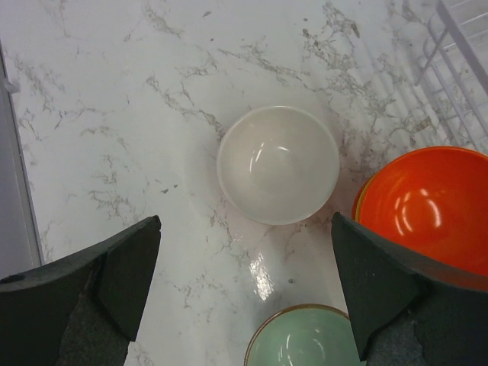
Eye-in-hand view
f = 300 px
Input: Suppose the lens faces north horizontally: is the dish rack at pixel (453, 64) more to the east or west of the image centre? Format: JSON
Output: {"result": "east"}
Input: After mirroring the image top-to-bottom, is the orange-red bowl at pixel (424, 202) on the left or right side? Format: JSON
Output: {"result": "right"}
